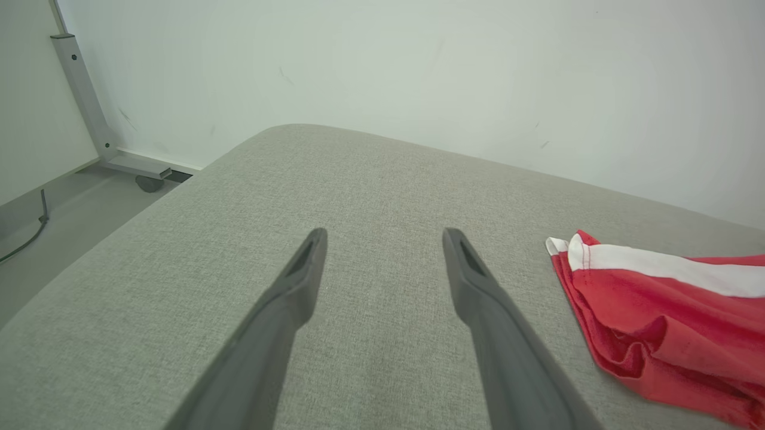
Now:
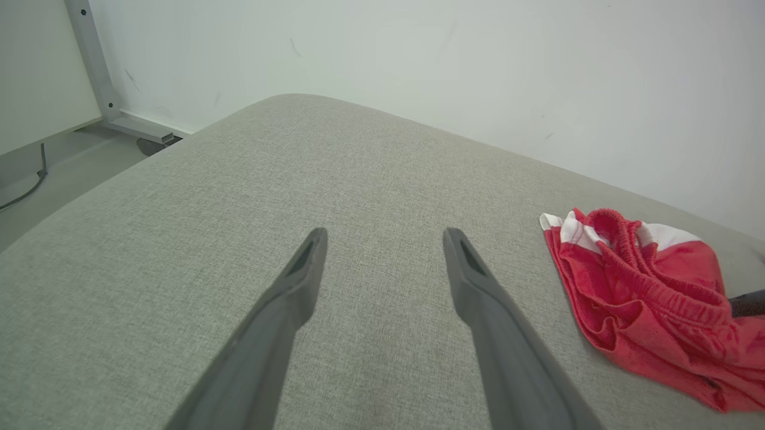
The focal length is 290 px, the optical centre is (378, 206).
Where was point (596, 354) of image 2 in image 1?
[619, 389]
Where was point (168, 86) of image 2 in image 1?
[162, 123]
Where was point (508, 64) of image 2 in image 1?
[499, 76]
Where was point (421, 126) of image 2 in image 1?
[416, 149]
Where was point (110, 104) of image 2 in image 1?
[106, 144]
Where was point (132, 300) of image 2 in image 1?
[135, 376]
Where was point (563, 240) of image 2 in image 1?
[572, 266]
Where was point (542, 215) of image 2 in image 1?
[548, 239]
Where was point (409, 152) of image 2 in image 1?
[407, 181]
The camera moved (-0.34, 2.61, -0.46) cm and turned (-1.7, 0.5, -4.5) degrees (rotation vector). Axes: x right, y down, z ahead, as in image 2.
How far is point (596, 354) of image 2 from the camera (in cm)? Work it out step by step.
In image 1: (619, 389)
Lens distortion: too large to triangulate
Depth by eye ≈ 18.1 cm
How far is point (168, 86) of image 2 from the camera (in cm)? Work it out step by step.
In image 1: (162, 123)
Lens distortion: small
Without the rotation = (162, 123) rotated by (1.7, -0.5, 4.5) degrees = (164, 96)
Shift in y = 96 − 86 = 10 px
Pixels from centre = 96 − 206 = -110 px
Depth = (focal length × move down − pixels from centre × move ahead) ÷ shift = (290 × 2.61 − (-110) × (-0.46)) ÷ 10 = (756.9 − 50.6) ÷ 10 = 706.3 ÷ 10 = 70.6 cm
